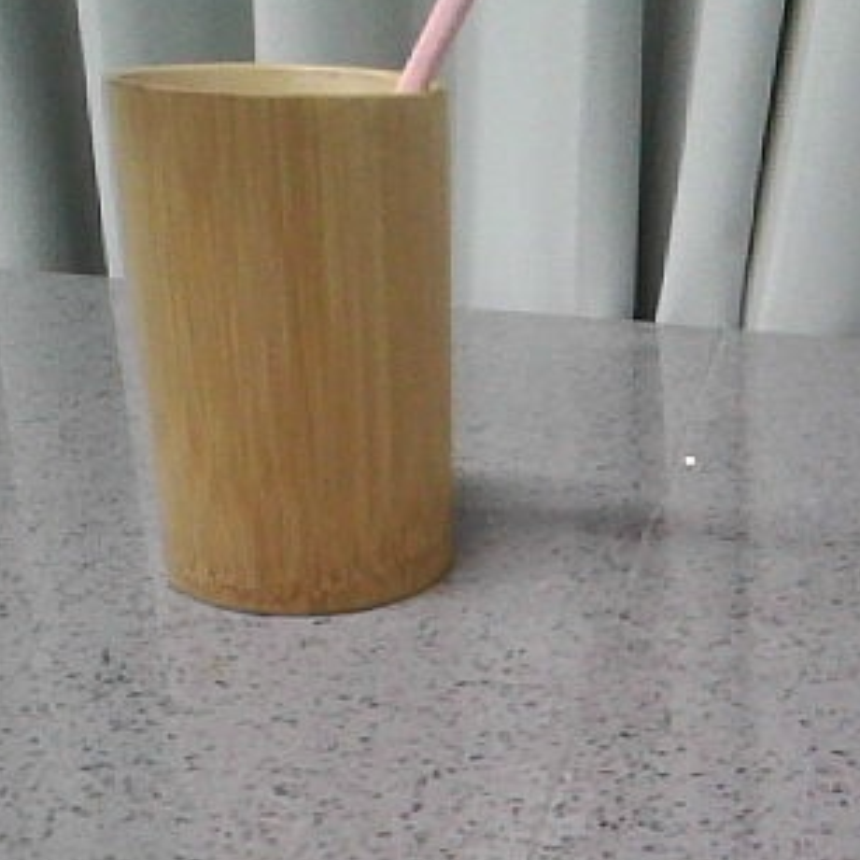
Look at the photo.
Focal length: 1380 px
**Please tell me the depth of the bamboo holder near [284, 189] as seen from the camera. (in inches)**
It's 12.3 in away.

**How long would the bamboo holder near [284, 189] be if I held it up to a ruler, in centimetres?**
Looks like 14.5 cm.

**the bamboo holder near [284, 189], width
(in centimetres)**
Close to 7.4 cm.

